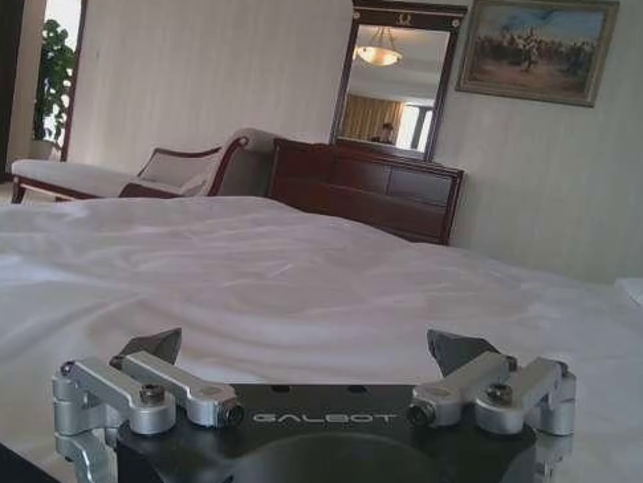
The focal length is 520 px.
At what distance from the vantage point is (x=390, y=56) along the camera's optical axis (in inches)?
136.49

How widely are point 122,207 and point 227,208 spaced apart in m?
0.36

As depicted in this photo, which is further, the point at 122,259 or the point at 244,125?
the point at 244,125

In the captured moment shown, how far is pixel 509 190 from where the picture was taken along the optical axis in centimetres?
336.3

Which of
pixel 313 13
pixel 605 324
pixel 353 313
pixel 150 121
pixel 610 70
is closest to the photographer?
pixel 353 313

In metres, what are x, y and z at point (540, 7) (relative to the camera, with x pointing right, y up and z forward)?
(1.330, 1.430, 3.197)

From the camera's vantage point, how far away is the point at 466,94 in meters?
3.38

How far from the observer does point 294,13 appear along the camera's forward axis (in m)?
3.66

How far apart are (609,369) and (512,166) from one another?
2.92 metres

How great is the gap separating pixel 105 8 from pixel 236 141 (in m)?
2.13

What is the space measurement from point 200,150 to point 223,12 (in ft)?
3.46

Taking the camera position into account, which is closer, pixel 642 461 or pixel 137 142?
pixel 642 461

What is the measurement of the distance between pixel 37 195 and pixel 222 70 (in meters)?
1.84

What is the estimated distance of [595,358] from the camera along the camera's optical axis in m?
0.66

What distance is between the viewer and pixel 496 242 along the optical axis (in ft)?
11.21

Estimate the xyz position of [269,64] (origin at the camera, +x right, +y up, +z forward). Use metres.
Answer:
(-0.380, 1.302, 3.747)

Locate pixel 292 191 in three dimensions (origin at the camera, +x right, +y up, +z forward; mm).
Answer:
(-188, 318, 3290)

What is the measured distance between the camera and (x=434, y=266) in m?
1.12

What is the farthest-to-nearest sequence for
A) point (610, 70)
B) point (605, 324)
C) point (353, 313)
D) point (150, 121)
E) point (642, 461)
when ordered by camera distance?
point (150, 121) > point (610, 70) > point (605, 324) > point (353, 313) > point (642, 461)

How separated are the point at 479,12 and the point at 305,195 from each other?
1595 millimetres

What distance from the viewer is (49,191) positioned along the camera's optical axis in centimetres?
347.9

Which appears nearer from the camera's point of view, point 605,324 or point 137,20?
point 605,324

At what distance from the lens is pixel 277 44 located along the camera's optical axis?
371.5cm
